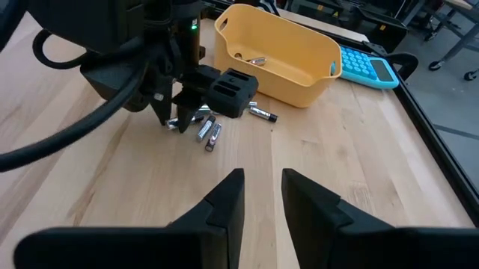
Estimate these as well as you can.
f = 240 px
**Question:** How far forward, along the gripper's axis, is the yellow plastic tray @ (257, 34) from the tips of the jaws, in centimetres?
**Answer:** ~41.4 centimetres

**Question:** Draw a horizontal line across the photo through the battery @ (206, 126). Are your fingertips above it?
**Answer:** no

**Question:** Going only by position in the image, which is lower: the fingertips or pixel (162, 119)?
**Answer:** the fingertips

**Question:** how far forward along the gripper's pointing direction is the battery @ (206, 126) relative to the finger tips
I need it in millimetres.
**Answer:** ~206 millimetres

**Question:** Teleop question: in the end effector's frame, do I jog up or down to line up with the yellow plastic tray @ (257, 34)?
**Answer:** up

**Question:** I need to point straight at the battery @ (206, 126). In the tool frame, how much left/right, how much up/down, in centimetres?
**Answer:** 5.6 centimetres to the left, then 4.6 centimetres down

